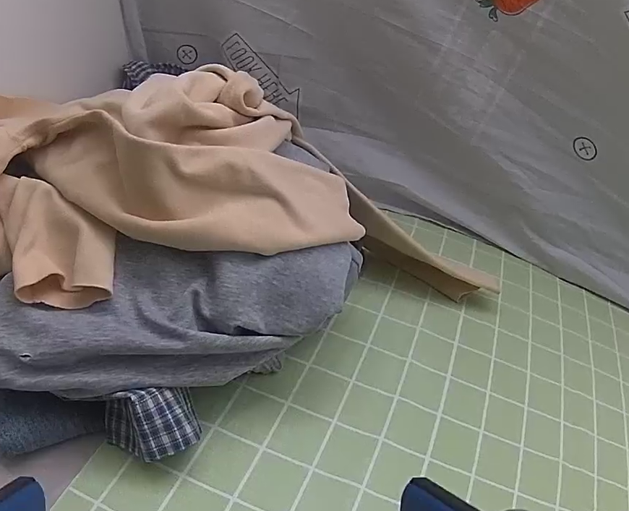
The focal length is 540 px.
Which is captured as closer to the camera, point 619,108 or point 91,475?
point 91,475

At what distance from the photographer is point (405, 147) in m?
0.658

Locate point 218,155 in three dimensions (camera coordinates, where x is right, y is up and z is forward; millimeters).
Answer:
(-62, 68, 355)

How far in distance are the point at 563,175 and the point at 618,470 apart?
34.0 cm

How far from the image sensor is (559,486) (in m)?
0.373

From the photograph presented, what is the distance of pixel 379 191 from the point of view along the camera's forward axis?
0.684 meters

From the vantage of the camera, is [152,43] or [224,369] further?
[152,43]

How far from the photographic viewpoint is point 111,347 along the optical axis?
1.011 feet

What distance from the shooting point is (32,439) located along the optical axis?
30.3 cm

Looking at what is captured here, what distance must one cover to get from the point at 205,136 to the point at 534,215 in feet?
1.418

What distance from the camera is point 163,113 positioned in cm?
34.1

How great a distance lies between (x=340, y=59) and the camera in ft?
2.054

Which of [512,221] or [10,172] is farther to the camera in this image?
[512,221]

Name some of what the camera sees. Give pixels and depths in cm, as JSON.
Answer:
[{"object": "beige garment", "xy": [150, 168], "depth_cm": 33.2}, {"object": "blue plaid shirt", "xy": [150, 423], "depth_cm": 30.5}, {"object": "grey shirt", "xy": [165, 327], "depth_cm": 32.1}, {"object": "green checked mat", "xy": [368, 406], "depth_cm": 40.9}, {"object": "grey sheet", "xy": [478, 9], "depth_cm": 53.3}]

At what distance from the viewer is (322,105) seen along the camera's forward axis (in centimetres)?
67.1

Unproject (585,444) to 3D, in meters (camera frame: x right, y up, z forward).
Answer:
(0.247, -0.152, 0.414)

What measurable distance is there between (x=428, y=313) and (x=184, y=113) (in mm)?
305

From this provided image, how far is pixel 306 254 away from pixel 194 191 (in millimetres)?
87
